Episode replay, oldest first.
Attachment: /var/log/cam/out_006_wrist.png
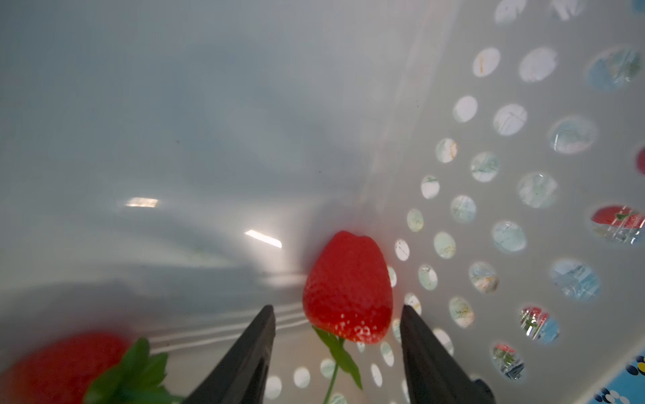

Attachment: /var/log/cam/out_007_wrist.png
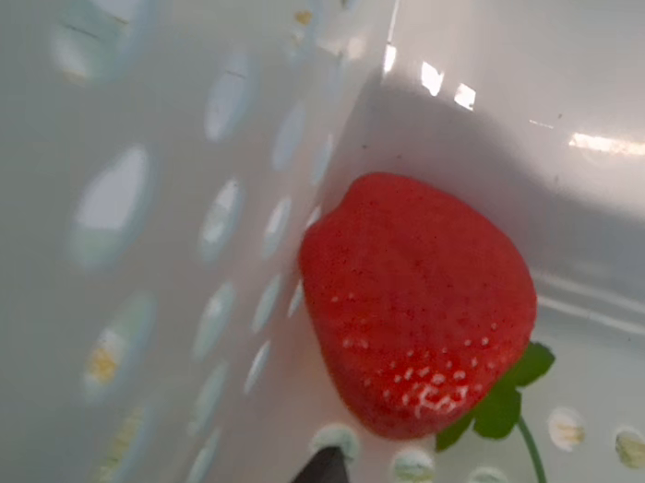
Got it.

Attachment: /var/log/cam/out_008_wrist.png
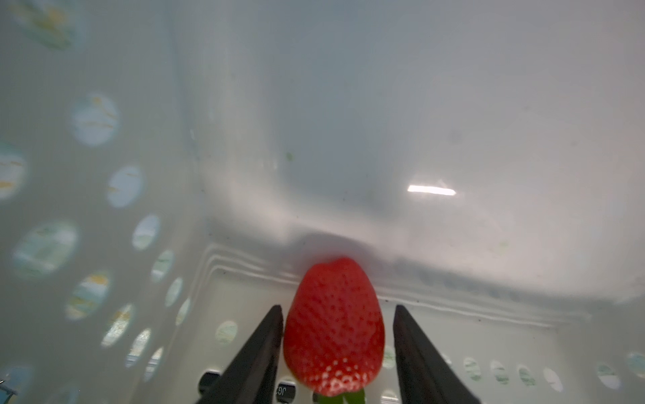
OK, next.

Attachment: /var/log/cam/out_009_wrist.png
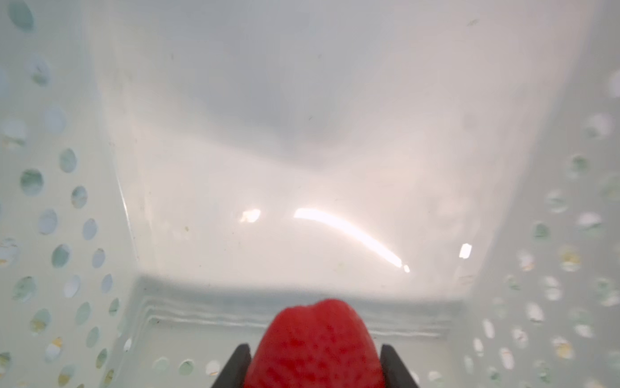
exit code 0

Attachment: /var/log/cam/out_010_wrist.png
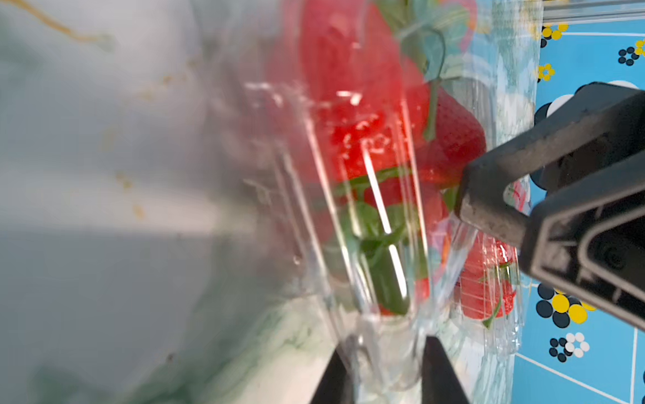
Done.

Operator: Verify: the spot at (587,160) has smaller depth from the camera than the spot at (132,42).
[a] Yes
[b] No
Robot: b
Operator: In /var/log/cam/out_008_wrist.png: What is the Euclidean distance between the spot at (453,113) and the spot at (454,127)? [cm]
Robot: 0.5cm.
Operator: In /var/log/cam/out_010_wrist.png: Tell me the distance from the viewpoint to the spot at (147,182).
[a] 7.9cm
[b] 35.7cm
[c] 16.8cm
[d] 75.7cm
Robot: a
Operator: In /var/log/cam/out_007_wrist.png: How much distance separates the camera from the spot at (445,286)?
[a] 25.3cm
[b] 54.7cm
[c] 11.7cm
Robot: c
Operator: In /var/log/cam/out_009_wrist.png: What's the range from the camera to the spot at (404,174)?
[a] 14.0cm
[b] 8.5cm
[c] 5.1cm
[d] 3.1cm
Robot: a
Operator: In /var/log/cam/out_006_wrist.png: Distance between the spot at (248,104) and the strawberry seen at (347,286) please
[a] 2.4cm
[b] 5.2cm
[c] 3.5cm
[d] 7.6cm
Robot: d
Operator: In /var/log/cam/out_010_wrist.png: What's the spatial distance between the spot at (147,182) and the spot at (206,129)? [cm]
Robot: 1.6cm.
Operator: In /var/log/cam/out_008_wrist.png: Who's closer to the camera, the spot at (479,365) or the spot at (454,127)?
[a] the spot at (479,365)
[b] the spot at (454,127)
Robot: b
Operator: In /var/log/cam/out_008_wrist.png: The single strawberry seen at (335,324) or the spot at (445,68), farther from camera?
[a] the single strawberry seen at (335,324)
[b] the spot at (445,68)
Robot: a
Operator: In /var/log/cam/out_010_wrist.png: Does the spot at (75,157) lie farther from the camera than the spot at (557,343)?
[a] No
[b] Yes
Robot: a
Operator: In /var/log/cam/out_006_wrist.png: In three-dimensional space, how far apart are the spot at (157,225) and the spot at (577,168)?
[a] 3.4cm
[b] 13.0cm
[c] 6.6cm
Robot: b
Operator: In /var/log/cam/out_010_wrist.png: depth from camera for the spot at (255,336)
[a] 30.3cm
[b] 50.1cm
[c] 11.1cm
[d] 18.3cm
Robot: c
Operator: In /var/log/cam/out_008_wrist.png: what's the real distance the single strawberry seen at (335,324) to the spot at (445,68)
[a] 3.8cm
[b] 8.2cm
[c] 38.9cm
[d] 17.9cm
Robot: b
